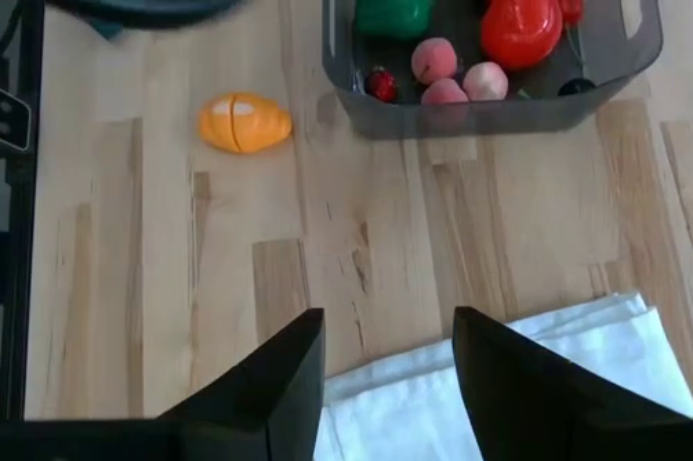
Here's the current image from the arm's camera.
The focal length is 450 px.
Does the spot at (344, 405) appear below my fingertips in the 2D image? Yes
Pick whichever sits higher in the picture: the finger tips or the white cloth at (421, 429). The finger tips
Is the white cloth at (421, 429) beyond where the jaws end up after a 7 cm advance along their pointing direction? Yes
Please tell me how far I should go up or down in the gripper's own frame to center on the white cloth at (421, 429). Down by 15.2 cm
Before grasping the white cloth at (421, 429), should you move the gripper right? Yes
